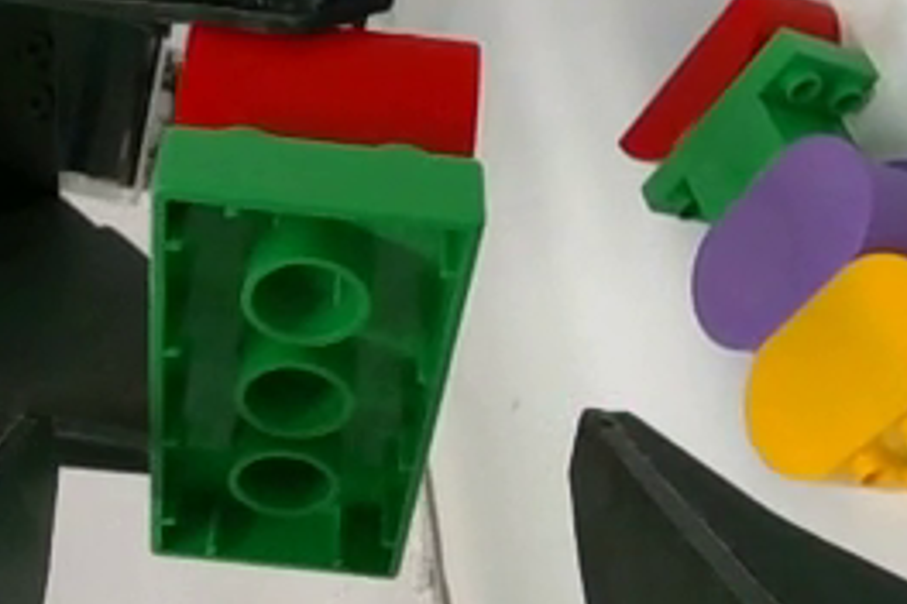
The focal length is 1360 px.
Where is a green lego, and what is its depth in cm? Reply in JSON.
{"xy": [307, 259], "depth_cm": 13.3}
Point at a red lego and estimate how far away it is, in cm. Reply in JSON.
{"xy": [760, 12], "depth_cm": 35.8}
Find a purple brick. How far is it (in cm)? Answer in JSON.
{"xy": [829, 207], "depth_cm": 32.3}
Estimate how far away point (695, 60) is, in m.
0.37
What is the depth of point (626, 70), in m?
0.45
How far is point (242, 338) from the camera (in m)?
0.14
